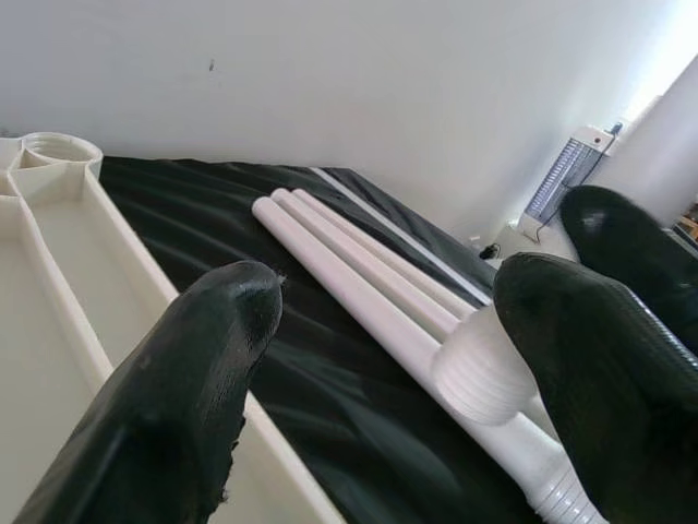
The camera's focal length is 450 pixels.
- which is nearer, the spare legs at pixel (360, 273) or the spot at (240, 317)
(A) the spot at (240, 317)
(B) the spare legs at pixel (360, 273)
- (A) the spot at (240, 317)
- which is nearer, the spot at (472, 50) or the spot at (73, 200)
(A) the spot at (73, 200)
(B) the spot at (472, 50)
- (A) the spot at (73, 200)
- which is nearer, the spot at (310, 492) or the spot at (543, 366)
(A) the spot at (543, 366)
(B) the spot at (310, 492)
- (A) the spot at (543, 366)
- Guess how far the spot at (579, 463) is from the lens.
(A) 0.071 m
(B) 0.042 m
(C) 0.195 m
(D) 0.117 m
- (A) 0.071 m
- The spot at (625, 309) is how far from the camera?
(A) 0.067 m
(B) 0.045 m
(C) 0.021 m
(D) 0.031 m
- (A) 0.067 m
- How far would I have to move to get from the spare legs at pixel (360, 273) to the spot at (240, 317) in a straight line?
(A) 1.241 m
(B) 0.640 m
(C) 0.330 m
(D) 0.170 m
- (C) 0.330 m
